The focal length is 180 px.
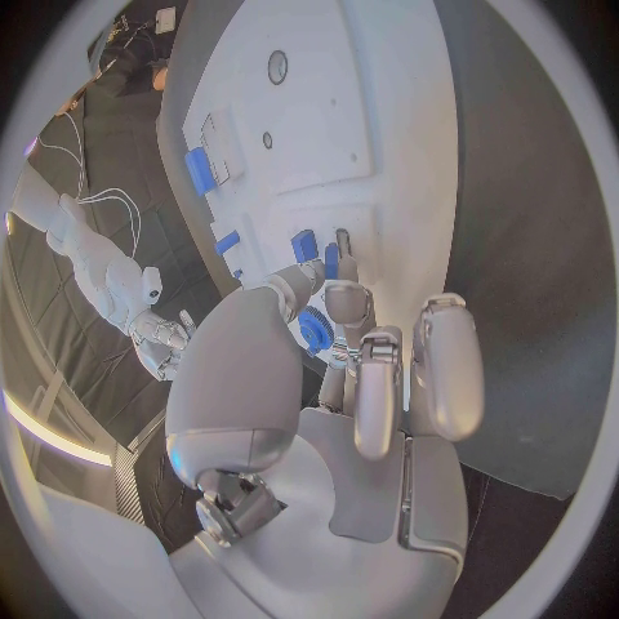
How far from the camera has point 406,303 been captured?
5.04 inches

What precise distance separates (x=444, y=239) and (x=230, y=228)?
282mm

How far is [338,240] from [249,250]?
16.2 centimetres

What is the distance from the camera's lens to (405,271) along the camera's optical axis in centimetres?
11.5

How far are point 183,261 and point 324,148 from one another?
1198 millimetres

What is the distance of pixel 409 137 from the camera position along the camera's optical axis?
0.224 feet

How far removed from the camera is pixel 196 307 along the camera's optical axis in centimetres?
111.7

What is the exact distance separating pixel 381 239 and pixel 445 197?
0.051 m

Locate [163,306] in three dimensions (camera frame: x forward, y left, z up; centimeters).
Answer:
(87.9, 96.0, 3.1)

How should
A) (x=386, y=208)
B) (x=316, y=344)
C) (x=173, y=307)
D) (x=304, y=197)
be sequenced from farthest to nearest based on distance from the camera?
(x=173, y=307)
(x=316, y=344)
(x=304, y=197)
(x=386, y=208)

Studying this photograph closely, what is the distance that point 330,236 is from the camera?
0.449ft

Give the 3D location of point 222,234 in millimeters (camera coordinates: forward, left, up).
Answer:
(287, 167, 117)

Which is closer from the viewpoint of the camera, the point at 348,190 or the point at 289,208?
the point at 348,190

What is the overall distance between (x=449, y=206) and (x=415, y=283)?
50 mm

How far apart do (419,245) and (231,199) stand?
24.8 centimetres

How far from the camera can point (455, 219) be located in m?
0.075

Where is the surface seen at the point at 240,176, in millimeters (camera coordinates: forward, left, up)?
(178, 88, 133)

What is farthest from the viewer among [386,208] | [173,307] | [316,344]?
[173,307]

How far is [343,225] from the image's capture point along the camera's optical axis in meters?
0.123

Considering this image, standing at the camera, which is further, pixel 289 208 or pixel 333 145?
pixel 289 208

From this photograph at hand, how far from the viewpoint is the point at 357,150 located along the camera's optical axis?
0.085 m

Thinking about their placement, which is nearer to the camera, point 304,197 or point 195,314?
point 304,197

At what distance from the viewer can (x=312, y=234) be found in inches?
5.75
